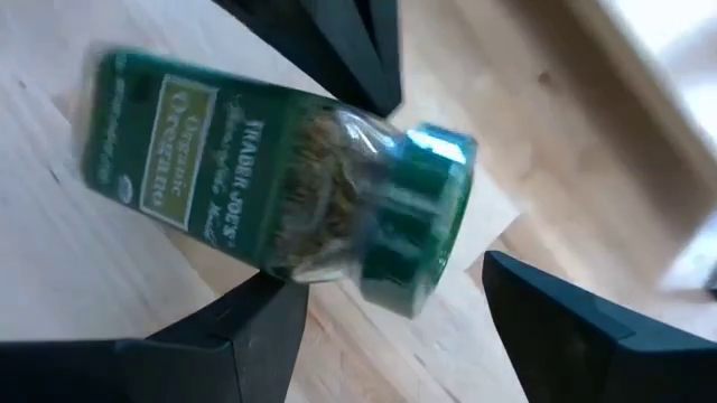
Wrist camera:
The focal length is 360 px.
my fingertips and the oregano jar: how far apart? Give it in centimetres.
Around 5.0 cm, I'd say.

